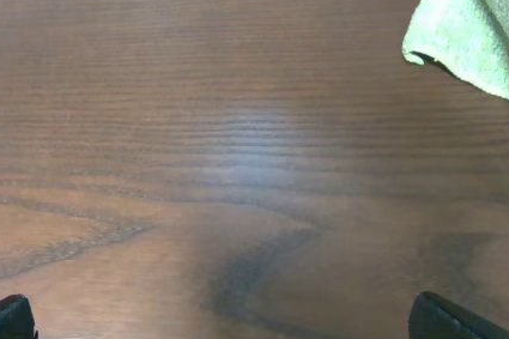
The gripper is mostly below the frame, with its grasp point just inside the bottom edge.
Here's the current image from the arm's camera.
Looking through the wrist camera, the vertical separation between the gripper's forward line and the green cloth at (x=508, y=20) is 6.5 centimetres up.
The left-right offset of the green cloth with respect to the end effector is 13.9 centimetres right.
Only counting the approach direction, the green cloth is forward of the fingertip plane by 12.9 centimetres.
